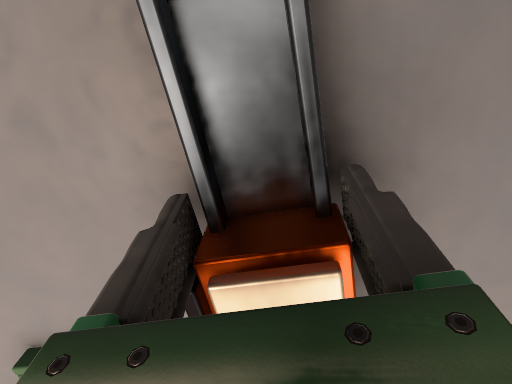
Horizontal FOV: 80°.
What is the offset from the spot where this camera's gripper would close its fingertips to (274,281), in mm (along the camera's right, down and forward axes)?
(2, 30, -30)

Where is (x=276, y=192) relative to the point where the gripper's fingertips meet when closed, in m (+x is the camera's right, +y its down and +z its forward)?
(0.005, -0.006, 0.000)

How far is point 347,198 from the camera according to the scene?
13.0 cm

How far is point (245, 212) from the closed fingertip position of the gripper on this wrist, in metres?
0.013

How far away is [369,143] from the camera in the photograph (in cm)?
15.2

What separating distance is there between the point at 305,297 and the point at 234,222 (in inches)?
2.01

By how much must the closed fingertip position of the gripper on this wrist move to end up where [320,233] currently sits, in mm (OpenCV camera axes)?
(22, 12, -22)

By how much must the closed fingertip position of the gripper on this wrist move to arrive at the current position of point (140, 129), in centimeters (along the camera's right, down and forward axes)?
(-6.4, -3.8, 0.2)

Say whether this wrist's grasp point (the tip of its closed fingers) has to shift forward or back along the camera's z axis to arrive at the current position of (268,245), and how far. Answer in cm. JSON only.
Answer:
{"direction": "back", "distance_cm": 2.2}

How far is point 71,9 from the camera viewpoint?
0.438 feet

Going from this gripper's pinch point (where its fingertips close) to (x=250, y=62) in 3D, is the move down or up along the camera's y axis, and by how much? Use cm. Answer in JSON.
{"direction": "up", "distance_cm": 6.0}

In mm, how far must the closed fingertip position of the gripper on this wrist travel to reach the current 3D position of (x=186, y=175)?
47

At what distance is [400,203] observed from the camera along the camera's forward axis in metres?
0.106

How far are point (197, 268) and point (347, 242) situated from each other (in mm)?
64

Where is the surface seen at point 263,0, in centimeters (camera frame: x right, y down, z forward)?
(0.3, -7.3, 11.8)

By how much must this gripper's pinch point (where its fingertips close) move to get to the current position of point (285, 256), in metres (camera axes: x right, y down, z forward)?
(0.007, 0.021, -0.026)

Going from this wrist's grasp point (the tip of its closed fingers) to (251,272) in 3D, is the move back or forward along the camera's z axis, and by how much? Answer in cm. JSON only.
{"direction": "back", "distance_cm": 2.4}

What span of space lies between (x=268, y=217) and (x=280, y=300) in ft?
0.135

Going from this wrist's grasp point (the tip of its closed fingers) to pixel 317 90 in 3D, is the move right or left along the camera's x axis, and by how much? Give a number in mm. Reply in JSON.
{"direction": "right", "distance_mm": 18}

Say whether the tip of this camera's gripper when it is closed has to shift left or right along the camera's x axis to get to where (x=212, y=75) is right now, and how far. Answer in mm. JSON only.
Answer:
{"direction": "left", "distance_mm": 24}
